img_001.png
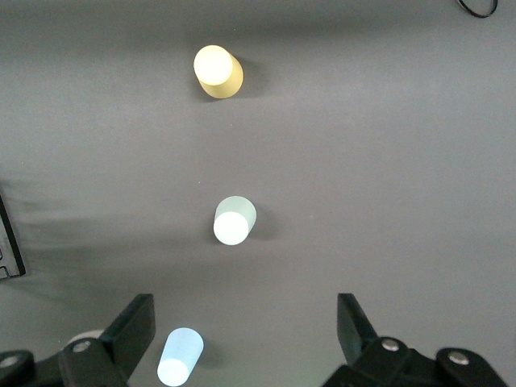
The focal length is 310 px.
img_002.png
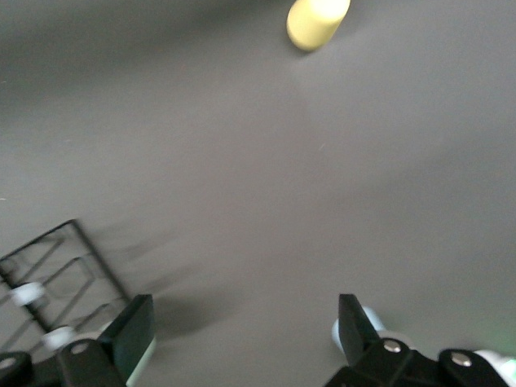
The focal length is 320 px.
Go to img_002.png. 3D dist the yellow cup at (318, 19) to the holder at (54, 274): 54 cm.
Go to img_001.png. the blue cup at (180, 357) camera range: 56 cm.
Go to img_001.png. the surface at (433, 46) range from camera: 52 cm.
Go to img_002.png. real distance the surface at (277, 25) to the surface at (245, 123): 16 cm.
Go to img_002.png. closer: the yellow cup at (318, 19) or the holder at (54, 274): The yellow cup.
